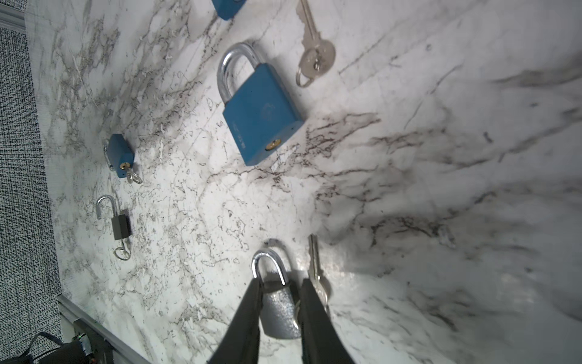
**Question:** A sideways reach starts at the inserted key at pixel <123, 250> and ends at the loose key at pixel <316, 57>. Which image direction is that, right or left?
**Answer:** Right.

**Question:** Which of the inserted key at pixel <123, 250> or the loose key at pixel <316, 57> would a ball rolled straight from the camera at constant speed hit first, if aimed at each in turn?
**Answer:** The loose key.

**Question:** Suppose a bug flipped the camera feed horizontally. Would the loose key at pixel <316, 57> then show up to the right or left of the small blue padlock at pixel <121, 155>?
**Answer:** Left.

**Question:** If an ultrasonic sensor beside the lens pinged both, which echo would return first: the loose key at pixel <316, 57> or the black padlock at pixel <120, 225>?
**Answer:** The loose key.

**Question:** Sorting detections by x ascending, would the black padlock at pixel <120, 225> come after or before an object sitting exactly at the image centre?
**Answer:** Before.

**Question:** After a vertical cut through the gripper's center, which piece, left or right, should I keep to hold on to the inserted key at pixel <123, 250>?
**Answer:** Left.

